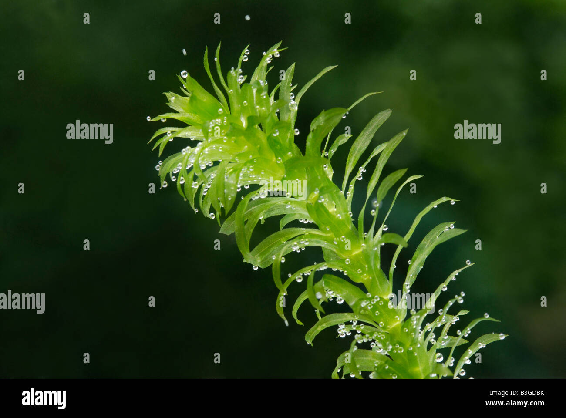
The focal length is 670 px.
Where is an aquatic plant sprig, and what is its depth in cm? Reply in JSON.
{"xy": [323, 209], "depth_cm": 8.0}
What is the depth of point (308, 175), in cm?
7.9
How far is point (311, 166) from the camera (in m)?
0.079
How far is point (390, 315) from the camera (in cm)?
8.2
